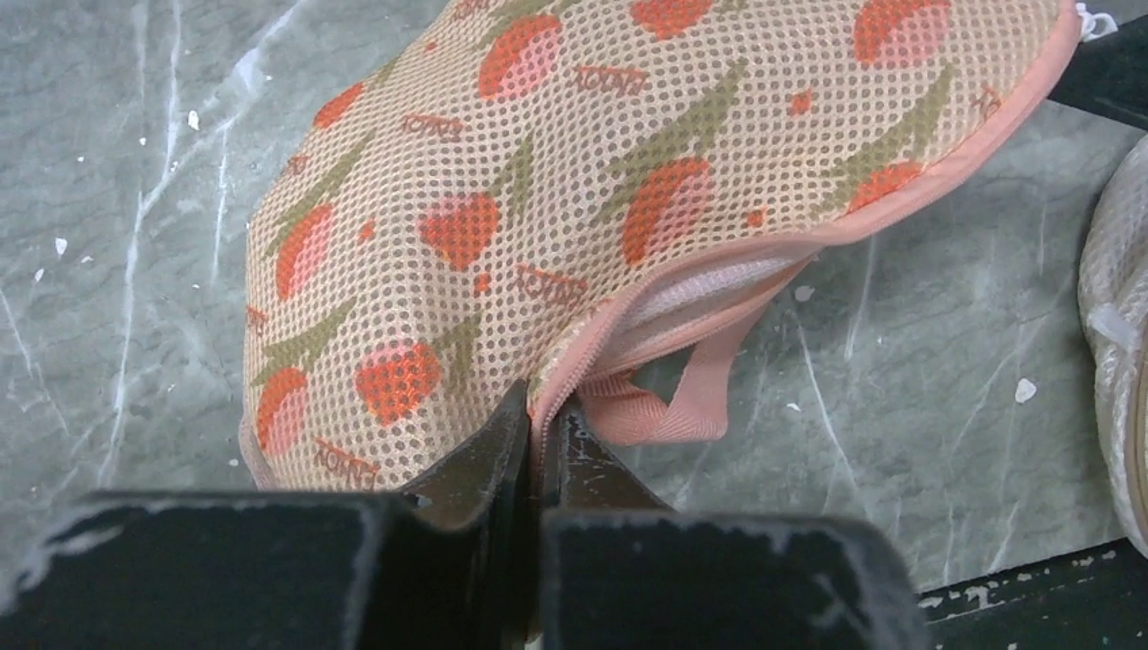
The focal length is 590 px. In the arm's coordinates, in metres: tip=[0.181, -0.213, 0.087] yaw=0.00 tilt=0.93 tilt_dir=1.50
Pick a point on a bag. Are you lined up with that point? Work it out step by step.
Bag: at (551, 203)
Spot straight below the gripper: (536, 382)
Offset right in the picture ≈ 0.000 m
Offset up in the picture ≈ 0.048 m
Picture right, in the arm's axes = (cos(yaw), sin(yaw)) = (cos(0.00), sin(0.00)) = (1.000, 0.000)
Picture up, in the arm's axes = (-sin(yaw), cos(yaw)) = (0.000, 1.000)
Move = offset right * picture right + offset up * picture up = 0.000 * (1.000, 0.000) + 0.048 * (0.000, 1.000) = (0.000, 0.048) m
Goal = tip + move = (0.181, -0.213) + (0.000, 0.048) = (0.181, -0.165) m
Distance to move = sqrt(0.000^2 + 0.048^2) = 0.048 m
Lined up (within 0.02 m)? 0.048 >= 0.02, so no
